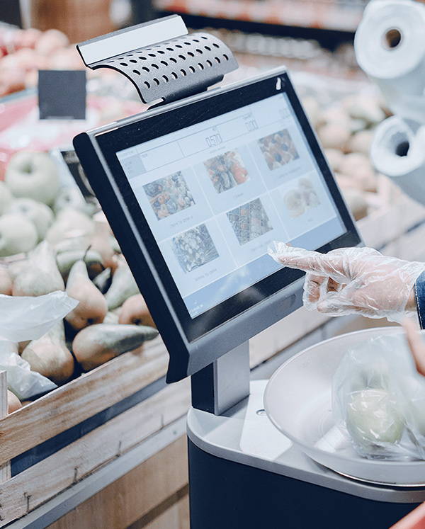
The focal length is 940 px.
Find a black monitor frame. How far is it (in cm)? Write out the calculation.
Location: (146, 251)
Opposite edges: (173, 104), (220, 355)
Apparent size = √((220 - 173)² + (355 - 104)²) = 255 px
Physical size ≈ 24.6 cm
Distance = focal length × physical size / apparent size = 940 × 24.6 / 255 = 90.7 cm
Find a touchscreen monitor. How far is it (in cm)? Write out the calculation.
Location: (217, 209)
Opposite edges: (200, 368), (225, 88)
Apparent size = √((225 - 200)² + (368 - 88)²) = 281 px
Physical size ≈ 28.6 cm
Distance = focal length × physical size / apparent size = 940 × 28.6 / 281 = 95.7 cm
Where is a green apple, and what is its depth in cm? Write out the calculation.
Location: (373, 418)
Opposite edges: (363, 390), (382, 442)
Apparent size = √((382 - 363)² + (442 - 390)²) = 55 px
Physical size ≈ 5.2 cm
Distance = focal length × physical size / apparent size = 940 × 5.2 / 55 = 88.9 cm
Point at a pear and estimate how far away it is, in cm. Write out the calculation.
Location: (108, 342)
Opposite edges: (73, 352), (156, 329)
Apparent size = √((156 - 73)² + (352 - 329)²) = 86 px
Physical size ≈ 10.4 cm
Distance = focal length × physical size / apparent size = 940 × 10.4 / 86 = 113.7 cm
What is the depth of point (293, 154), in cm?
105.2
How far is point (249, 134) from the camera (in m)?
1.008
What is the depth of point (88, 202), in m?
1.466
